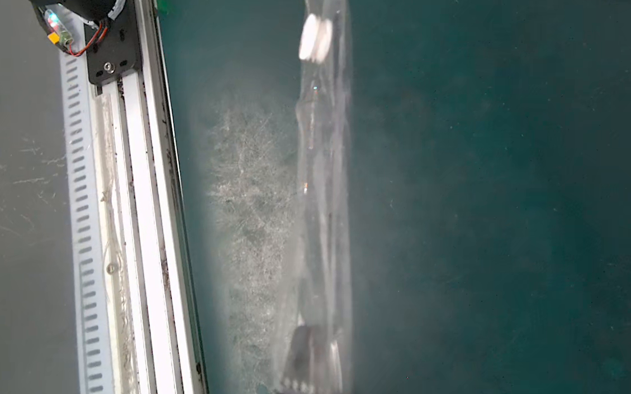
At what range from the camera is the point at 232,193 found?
0.395 m

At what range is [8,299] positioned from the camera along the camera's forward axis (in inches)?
17.83

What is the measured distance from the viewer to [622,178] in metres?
0.314

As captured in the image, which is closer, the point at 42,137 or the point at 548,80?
the point at 548,80

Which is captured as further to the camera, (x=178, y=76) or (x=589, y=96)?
(x=178, y=76)

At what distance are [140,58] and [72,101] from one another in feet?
0.357

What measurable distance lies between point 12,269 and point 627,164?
641 mm

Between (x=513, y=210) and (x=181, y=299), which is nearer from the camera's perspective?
(x=513, y=210)

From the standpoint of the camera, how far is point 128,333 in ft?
1.346

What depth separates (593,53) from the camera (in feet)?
1.056

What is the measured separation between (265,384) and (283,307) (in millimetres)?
65

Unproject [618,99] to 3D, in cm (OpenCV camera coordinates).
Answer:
(25.5, -7.8, 31.7)

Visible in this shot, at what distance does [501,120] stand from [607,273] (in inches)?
5.36

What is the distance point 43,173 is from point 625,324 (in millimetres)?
601

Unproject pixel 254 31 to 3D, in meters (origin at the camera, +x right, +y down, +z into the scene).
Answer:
(-0.069, -0.176, 0.403)

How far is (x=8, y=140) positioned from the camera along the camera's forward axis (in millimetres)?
475

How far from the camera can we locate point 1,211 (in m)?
0.467

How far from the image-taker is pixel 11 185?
1.533 ft

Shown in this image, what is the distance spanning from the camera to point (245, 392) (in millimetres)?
378

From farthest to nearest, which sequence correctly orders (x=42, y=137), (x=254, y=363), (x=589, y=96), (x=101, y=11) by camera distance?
(x=42, y=137)
(x=101, y=11)
(x=254, y=363)
(x=589, y=96)

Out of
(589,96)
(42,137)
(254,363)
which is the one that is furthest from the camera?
(42,137)

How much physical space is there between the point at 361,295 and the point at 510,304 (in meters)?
0.121

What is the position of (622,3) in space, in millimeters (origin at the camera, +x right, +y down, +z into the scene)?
(270, -160, 318)
